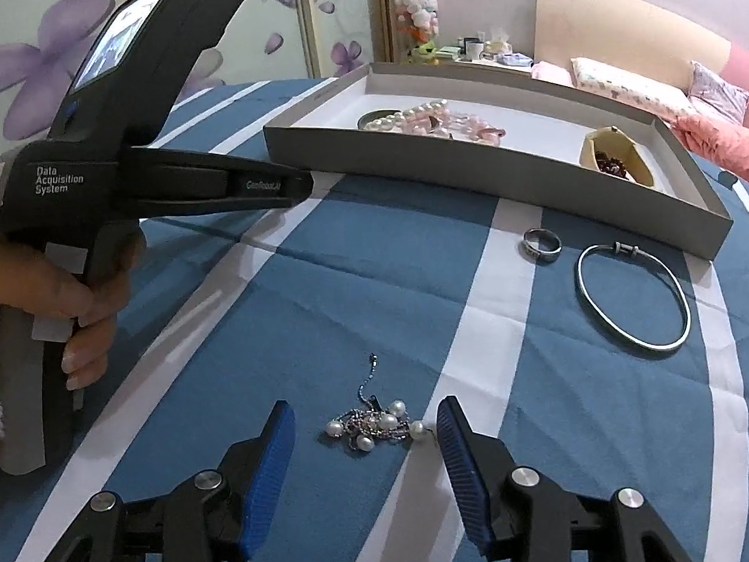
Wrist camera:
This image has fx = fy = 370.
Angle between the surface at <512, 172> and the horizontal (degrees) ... 87°
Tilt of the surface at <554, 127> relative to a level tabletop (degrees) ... 2°
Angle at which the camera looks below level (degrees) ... 45°
